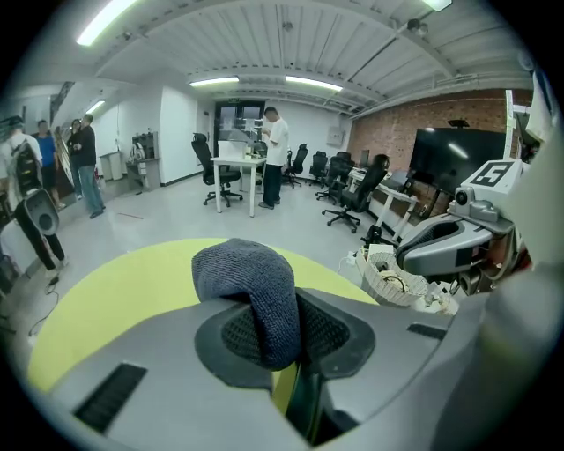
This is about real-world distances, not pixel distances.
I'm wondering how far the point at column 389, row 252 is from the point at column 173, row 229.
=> The 3D distance between the point at column 173, row 229 and the point at column 389, row 252 comes to 242.7 cm.
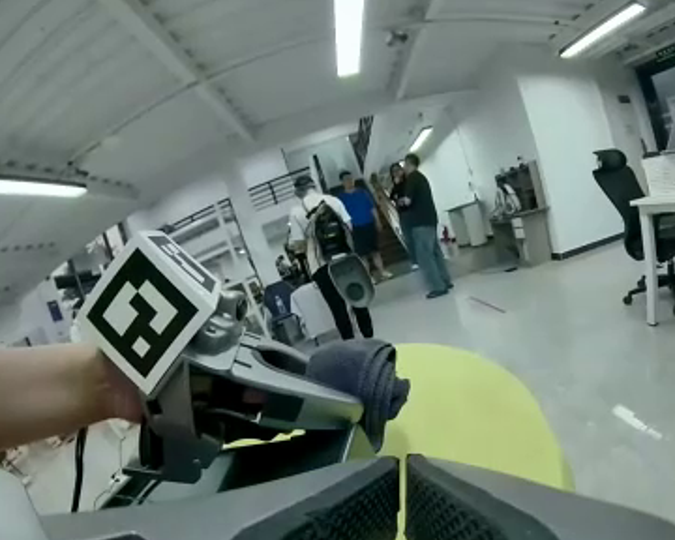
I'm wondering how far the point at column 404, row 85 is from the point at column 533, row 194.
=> The 3D distance between the point at column 533, row 194 and the point at column 404, row 85 comes to 216.4 cm.
